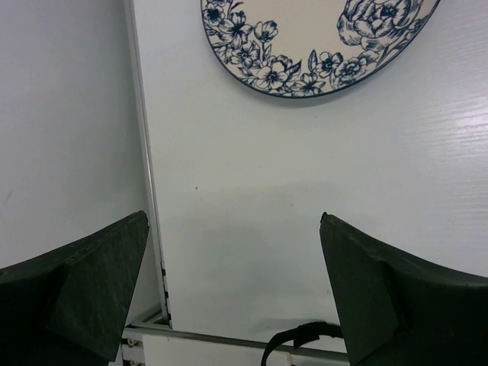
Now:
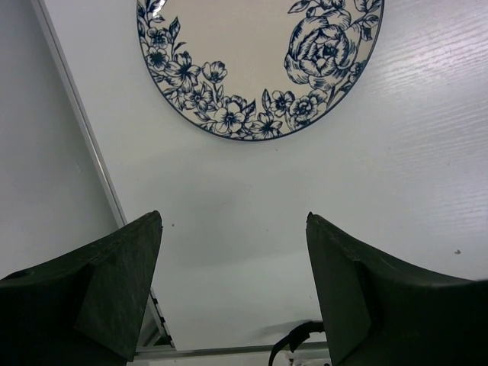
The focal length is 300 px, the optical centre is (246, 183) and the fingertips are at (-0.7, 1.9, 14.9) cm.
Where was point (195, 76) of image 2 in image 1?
[246, 34]
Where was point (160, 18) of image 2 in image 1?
out of view
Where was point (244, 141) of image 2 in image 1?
[282, 98]
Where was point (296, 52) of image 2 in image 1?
[351, 12]
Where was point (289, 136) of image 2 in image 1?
[330, 95]
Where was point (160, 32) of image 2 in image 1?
out of view
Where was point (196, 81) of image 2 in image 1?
[246, 39]
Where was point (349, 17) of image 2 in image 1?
out of view
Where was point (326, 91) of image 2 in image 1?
[378, 51]
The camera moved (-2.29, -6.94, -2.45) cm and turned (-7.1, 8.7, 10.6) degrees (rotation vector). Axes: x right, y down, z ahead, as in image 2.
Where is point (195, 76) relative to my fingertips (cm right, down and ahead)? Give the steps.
In image 1: (246, 34)
Lens distortion: small
Corrected for the turn = (246, 34) rotated by (7.1, -8.7, -10.6) degrees = (165, -12)
Parallax in y = -12 - 76 = -88 px
Pixels from centre = -12 - 183 = -195 px
Depth = (focal length * move down - pixels from centre * move ahead) / parallax = (300 * (-6.94) - (-195) * (-2.45)) / (-88) = (-2082 - 477.75) / (-88) = -2559.75 / (-88) = 29.1 cm
Right of the camera = (x - centre x) * depth / focal length = (195 - 246) * 29.1 / 300 = -4.9 cm
Down from the camera = (y - centre y) * depth / focal length = (76 - 183) * 29.1 / 300 = -10.4 cm
Offset = (right, down, depth) - fingertips = (-4.9, -10.4, 29.1) - (-0.7, 1.9, 14.9) = (-4.2, -12.3, 14.2) cm
Between the fingers? no
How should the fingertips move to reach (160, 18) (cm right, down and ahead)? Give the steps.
In image 1: out of view, so can't triangulate
Depth by eye: about 28.3 cm
Right of the camera: about -8.3 cm
Down from the camera: about -15.7 cm
Offset = (right, down, depth) - fingertips = (-8.3, -15.7, 28.3) - (-0.7, 1.9, 14.9) = (-7.6, -17.6, 13.4) cm
Between the fingers? no
